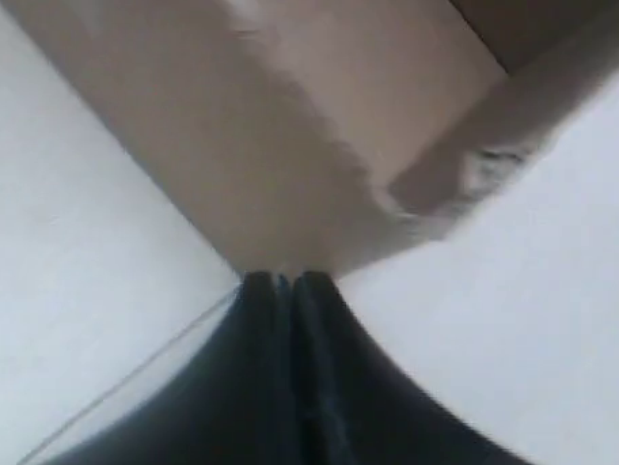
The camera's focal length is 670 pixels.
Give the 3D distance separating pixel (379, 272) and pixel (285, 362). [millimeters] Pixel (379, 272) and pixel (285, 362) are 256 mm apart.
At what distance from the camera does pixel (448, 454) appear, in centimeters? Relative to the camera, pixel (448, 454) sits at a depth of 6.6 cm.
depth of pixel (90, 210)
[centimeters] The camera is separated from pixel (90, 210) by 32.8 cm.
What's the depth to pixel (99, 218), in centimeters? In camera coordinates, pixel (99, 218) has a depth of 32.8 cm.
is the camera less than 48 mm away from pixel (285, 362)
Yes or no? no
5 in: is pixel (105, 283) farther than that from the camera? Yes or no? yes
